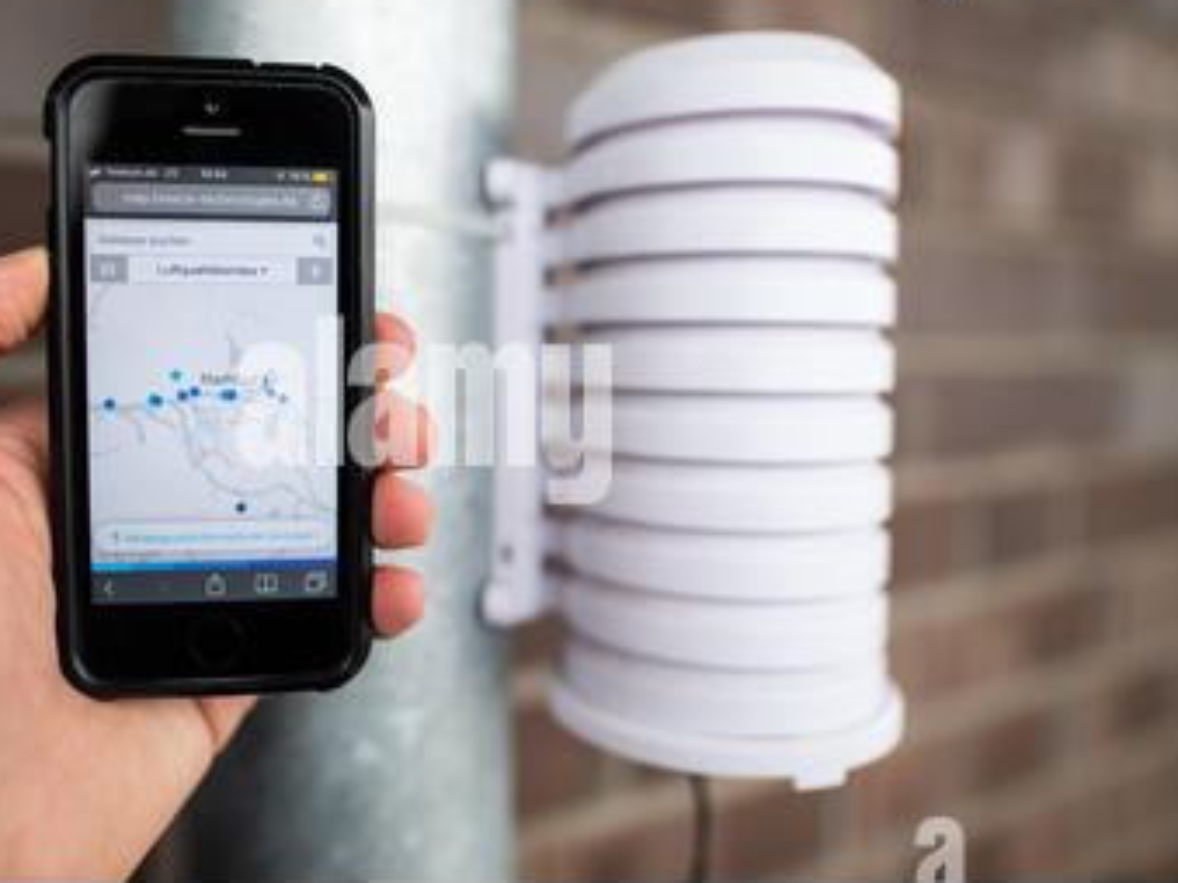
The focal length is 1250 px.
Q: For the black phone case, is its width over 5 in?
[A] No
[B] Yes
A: A
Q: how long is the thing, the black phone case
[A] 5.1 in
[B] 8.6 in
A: A
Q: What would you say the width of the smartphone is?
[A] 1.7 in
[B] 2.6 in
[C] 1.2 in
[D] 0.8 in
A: B
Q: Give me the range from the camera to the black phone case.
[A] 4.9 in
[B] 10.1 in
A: B
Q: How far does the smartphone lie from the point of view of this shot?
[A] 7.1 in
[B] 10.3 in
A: B
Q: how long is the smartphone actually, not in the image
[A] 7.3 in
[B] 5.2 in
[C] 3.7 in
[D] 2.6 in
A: B
